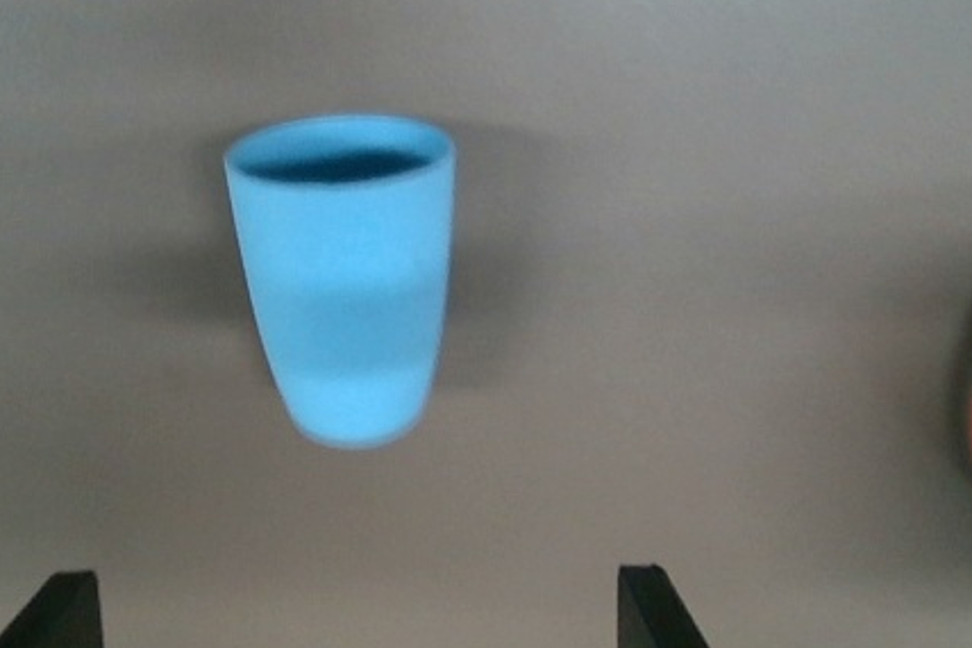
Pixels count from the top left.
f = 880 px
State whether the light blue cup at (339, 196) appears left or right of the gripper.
Left.

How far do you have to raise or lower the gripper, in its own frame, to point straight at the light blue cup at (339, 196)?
2.6 in up.

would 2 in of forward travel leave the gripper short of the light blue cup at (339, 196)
Yes.

